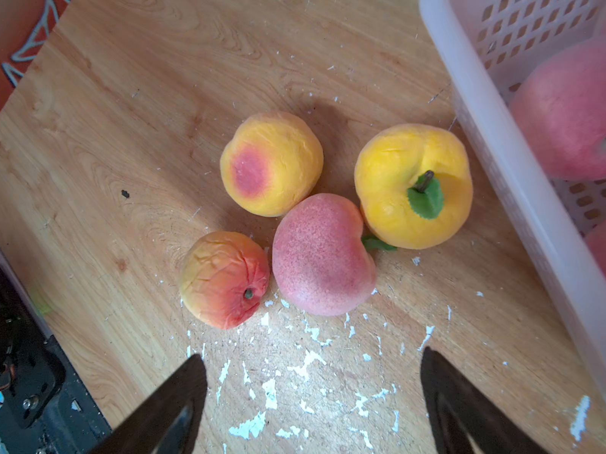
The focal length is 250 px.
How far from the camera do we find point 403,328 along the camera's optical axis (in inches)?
8.12

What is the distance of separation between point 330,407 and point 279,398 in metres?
0.046

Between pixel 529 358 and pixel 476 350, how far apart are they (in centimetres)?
3.4

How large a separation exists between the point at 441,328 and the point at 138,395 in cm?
30.0

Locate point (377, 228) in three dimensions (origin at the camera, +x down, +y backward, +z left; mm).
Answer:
(1, -170, -50)

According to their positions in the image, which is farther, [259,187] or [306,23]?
[306,23]

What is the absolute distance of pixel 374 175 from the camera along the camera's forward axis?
0.161 m

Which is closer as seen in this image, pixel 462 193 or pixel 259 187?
pixel 462 193

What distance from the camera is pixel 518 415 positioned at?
0.581ft

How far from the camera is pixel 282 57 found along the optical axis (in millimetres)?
272

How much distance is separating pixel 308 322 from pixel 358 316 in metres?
0.045

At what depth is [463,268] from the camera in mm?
198

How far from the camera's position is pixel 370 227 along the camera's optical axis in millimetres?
174

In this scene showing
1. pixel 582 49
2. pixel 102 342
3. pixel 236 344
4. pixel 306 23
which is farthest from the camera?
pixel 102 342

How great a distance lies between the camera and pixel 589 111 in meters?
0.125

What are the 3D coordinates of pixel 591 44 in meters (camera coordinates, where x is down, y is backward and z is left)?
(-0.093, -0.129, -0.158)

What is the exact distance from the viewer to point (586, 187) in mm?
175

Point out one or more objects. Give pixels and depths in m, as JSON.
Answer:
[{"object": "table", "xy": [135, 117], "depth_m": 0.323}, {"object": "basket", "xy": [509, 165], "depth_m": 0.105}]
